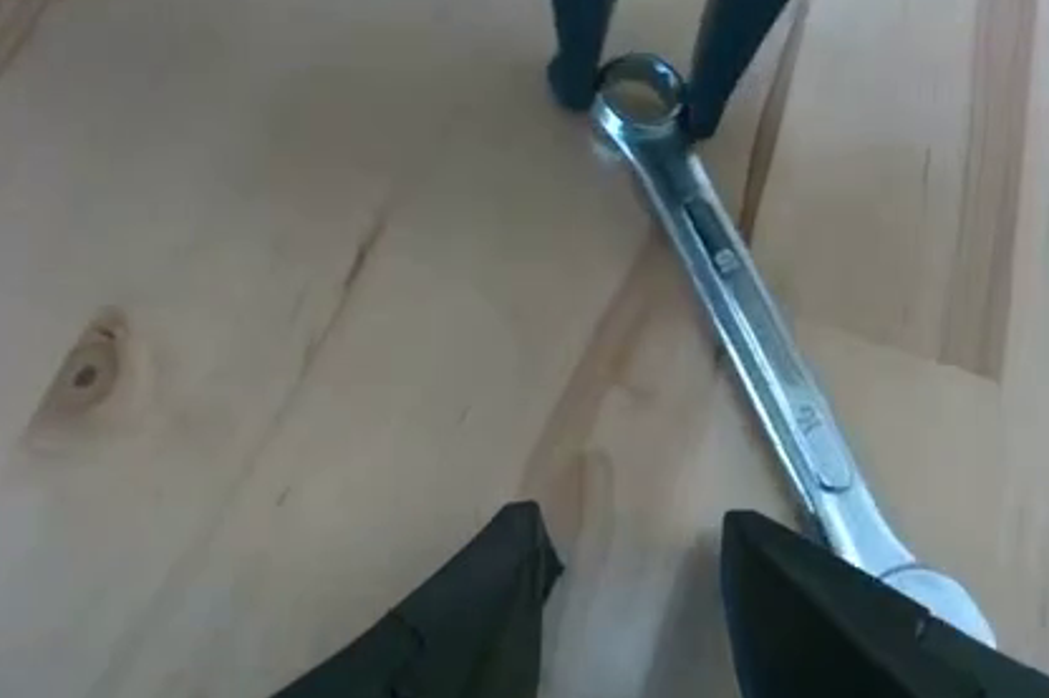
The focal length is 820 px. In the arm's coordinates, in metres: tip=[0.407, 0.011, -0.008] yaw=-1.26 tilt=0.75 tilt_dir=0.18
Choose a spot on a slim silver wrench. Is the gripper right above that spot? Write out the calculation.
Slim silver wrench: pixel (639, 84)
Spot straight below the gripper: (635, 545)
Gap right in the image ≈ 0.002 m
Gap up in the image ≈ 0.076 m
Image right, in the arm's axes = (cos(yaw), sin(yaw)) = (cos(-1.26), sin(-1.26)) = (0.306, -0.952)
Image up, in the arm's axes = (-sin(yaw), cos(yaw)) = (0.952, 0.306)
Move = gap right · image right + gap up · image up = 0.002 · (0.306, -0.952) + 0.076 · (0.952, 0.306) = (0.073, 0.021) m
Target = tip + move = (0.407, 0.011) + (0.073, 0.021) = (0.480, 0.032) m
Length of the move = √(0.073² + 0.021²) = 0.076 m
Lined up (within 0.02 m)? 0.076 ≥ 0.02, so no
